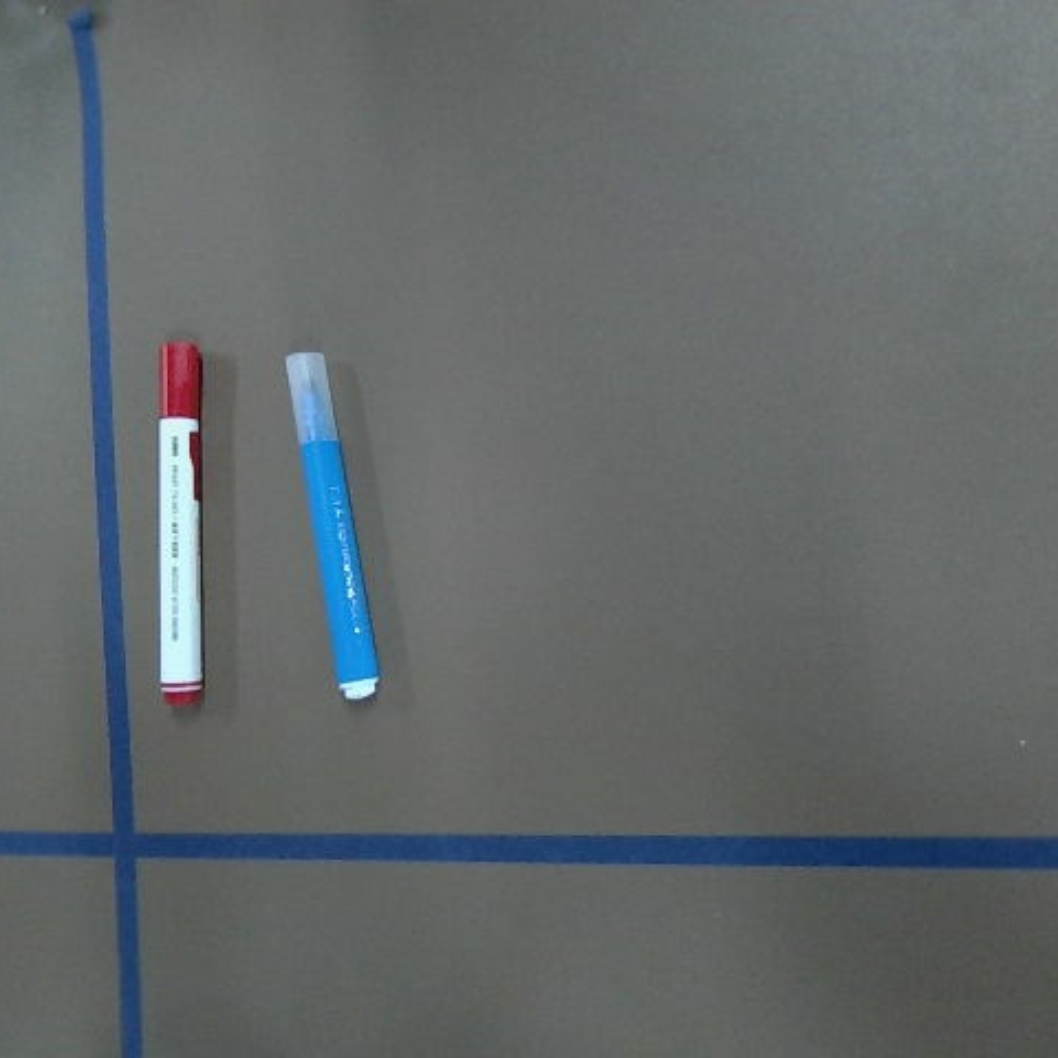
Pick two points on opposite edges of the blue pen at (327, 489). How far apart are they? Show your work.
Physical size ≈ 13.2 cm
Opposite edges: (305, 353), (361, 697)
Apparent size = √((361 − 305)² + (697 − 353)²) = 349 px
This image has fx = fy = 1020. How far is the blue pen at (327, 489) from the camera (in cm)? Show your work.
Distance from the camera = focal length × physical size / apparent size = 1020 × 13.2 / 349 = 38.6 cm
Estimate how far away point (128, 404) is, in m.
0.425
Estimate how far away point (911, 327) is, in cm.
33.5
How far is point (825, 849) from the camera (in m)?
0.334
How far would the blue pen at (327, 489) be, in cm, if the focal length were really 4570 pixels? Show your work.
Distance from the camera = focal length × physical size / apparent size = 4570 × 13.2 / 349 = 172.8 cm
